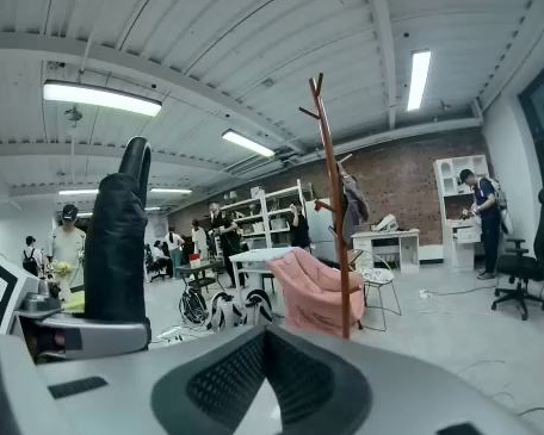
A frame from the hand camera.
In the actual world, the coat rack at column 333, row 209 is how far from pixel column 197, row 88 (centimetres)? Say it as you would aloud. two hundred eight centimetres
In the actual world, pixel column 357, row 163 is how far from pixel column 196, row 306 (centimetres)? Say it as you would aloud. three hundred eighty-eight centimetres
In the actual world, pixel column 320, row 341 is how far from pixel column 159, row 228 (centimetres)? Say it as you would aloud. five hundred sixty-seven centimetres
In the actual world, pixel column 371, row 238 is how far from pixel column 119, row 113 (centimetres)? Say it as you would aloud. four hundred thirty-eight centimetres
The coat rack at column 333, row 209 and pixel column 197, row 88: which is further from the camera? pixel column 197, row 88
Which one is farther, camera-wise: pixel column 196, row 306 or pixel column 159, row 228? pixel column 159, row 228
For this image, determine the depth of pixel column 119, row 113. Measure in centimetres. Say it as you would aloud. one hundred seventy-seven centimetres
How far is pixel column 320, row 341 from where the picture was taken (centimetres)? Say it as you would aloud. eight centimetres
